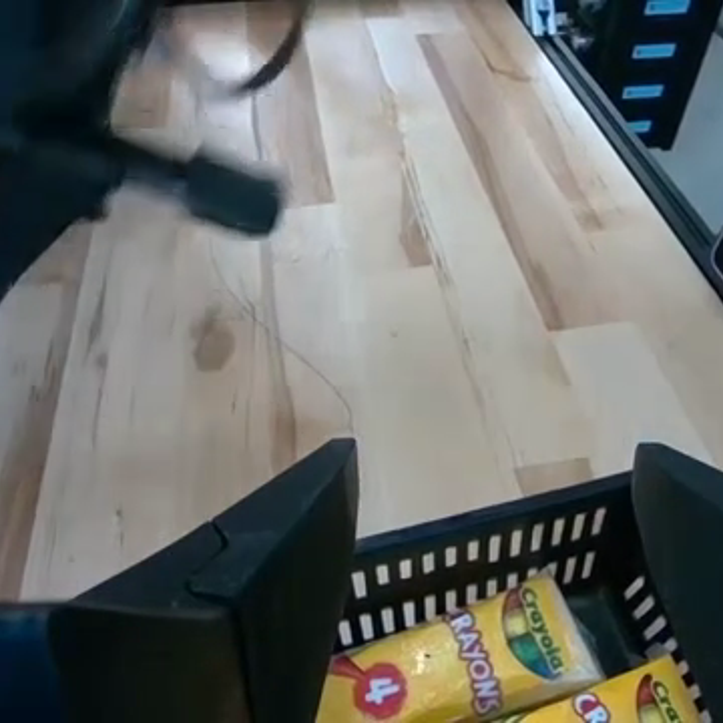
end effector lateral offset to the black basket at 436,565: Left 1.0 centimeters
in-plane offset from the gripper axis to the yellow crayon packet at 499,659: Right 0.9 centimeters, down 8.9 centimeters
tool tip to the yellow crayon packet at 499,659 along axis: 5.2 centimeters
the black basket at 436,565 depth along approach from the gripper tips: 6.4 centimeters
